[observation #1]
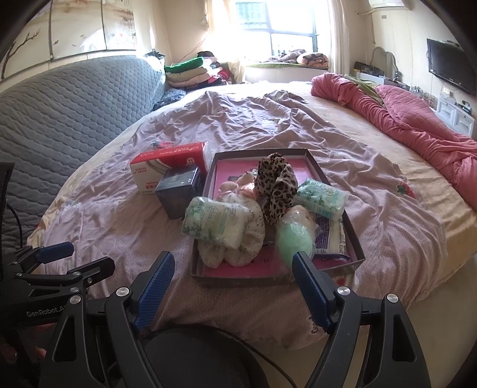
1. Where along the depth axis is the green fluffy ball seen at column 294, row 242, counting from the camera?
It's 0.188 m away.
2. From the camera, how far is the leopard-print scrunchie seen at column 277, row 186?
0.213 m from the camera.
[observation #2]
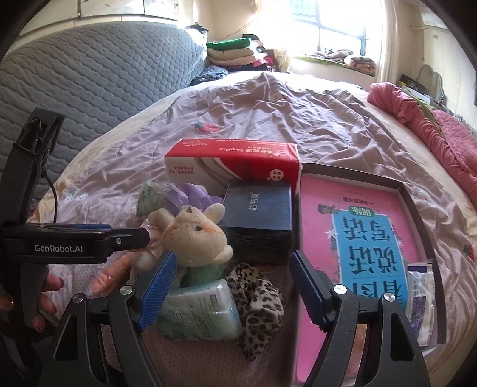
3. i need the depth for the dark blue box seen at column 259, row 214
That's 0.179 m.
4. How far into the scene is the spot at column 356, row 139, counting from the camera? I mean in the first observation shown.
It's 0.522 m away.
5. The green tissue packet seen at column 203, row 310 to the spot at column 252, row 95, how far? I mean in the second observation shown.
roughly 0.649 m
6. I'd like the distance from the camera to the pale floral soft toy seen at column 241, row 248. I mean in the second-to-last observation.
Roughly 0.233 m from the viewpoint.
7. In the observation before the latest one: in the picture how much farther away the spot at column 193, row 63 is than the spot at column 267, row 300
By about 1.276 m.
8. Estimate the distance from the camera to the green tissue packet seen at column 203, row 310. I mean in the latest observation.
About 0.122 m from the camera.
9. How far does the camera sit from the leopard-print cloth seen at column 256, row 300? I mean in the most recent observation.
Maybe 0.130 m.
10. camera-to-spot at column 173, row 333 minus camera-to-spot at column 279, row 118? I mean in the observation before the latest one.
I'd say -0.492 m.
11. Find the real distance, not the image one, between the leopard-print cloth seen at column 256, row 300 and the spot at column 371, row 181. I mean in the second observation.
About 0.288 m apart.
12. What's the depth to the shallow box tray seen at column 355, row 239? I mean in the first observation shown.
0.216 m, roughly.
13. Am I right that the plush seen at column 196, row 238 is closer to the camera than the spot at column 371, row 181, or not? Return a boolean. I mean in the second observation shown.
True
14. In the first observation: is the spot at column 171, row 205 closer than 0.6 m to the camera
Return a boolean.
True
